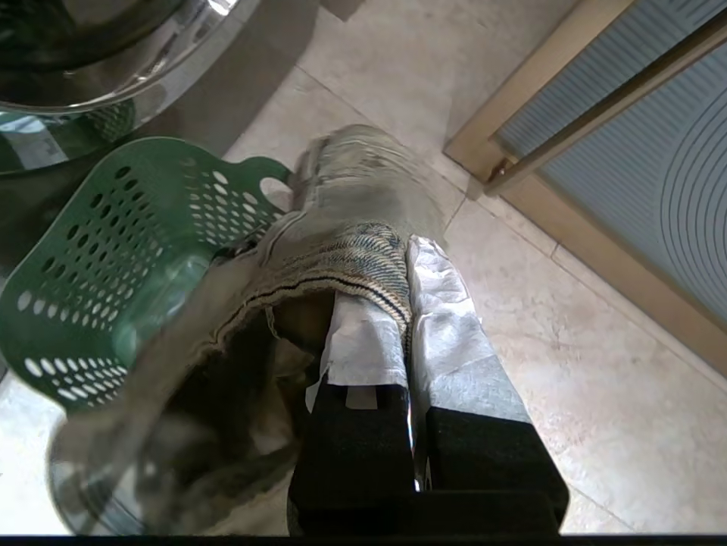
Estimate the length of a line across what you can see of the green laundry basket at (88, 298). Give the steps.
Physical span ≈ 28.3 cm
Edge pixels: (18, 376), (217, 158)
Apparent span = √((217 - 18)² + (376 - 158)²) = 295 px
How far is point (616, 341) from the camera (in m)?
0.96
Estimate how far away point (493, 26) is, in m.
1.05
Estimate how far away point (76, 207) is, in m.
0.48
